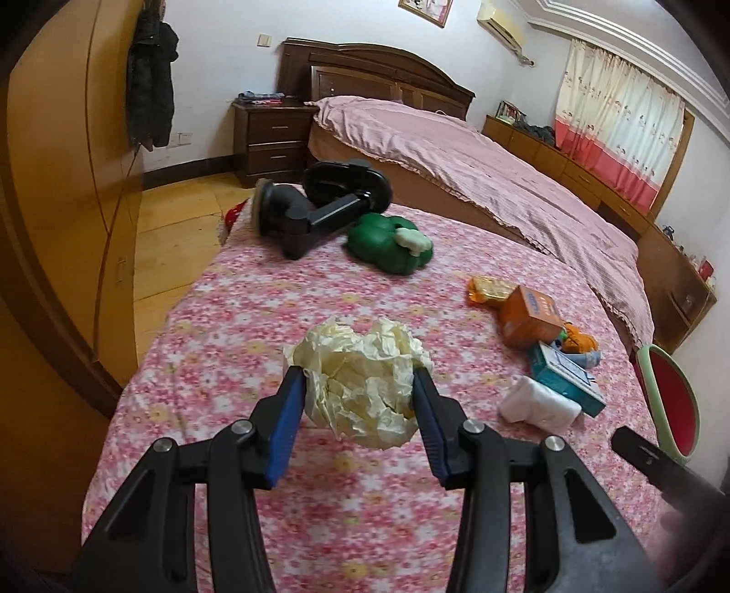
16 centimeters wide hole, the green toy pepper pass or not
yes
Can you tell how far the green toy pepper is from the camera?
26.8 centimeters, roughly.
Pick the nearer of the black suction mount at [358, 198] and the pink flowered bedspread at [353, 517].
The pink flowered bedspread, it seems.
what is distance between the green toy pepper at [391, 243] and the orange box at [528, 315]
About 14.6 centimeters apart.
Length of the straight line joining the pink flowered bedspread at [353, 517] and the black suction mount at [358, 198]?
Close to 28.5 centimeters.
